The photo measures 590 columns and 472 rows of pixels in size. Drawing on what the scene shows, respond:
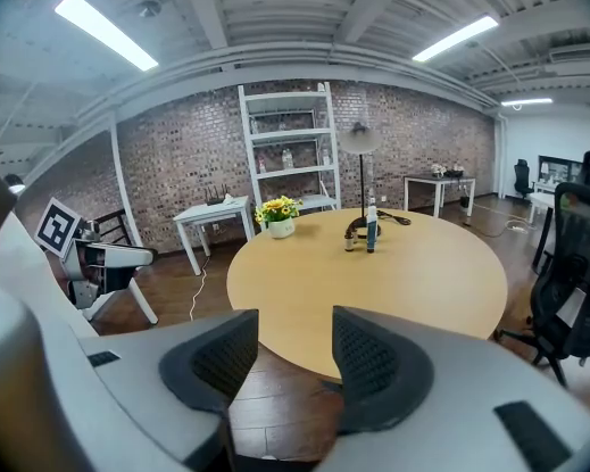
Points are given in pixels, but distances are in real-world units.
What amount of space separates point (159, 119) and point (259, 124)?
5.157 feet

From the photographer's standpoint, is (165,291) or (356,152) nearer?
(356,152)

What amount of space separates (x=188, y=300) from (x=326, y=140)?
274.3cm

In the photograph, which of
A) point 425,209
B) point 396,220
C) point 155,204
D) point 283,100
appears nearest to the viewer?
point 396,220

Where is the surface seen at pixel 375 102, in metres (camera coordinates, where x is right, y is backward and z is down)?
(1.323, -2.192, -2.180)

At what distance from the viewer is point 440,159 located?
8.695 ft

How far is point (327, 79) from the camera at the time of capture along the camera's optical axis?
6.489 ft

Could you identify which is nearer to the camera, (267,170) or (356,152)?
(356,152)

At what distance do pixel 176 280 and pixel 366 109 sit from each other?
12.229 feet

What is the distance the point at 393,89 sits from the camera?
2.112 meters

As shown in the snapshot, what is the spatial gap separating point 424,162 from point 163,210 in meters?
4.730

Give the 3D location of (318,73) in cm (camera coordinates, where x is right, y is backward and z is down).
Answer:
(34.2, -193.0, -242.7)

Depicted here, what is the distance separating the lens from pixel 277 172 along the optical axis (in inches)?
71.22

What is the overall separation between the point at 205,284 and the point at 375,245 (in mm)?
1832

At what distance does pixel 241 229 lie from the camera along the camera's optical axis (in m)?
2.642

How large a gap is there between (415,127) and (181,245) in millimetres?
4628

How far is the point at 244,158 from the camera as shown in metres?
2.291

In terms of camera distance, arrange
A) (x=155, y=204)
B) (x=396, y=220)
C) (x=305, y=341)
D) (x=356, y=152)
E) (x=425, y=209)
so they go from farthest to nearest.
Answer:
(x=425, y=209)
(x=155, y=204)
(x=396, y=220)
(x=356, y=152)
(x=305, y=341)

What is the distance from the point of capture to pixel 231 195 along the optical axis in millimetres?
2431

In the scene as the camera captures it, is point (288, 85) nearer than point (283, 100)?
No

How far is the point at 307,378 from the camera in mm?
833

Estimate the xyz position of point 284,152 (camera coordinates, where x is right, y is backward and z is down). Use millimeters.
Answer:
(-126, -1893, -980)

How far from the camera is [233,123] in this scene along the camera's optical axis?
2.095 metres
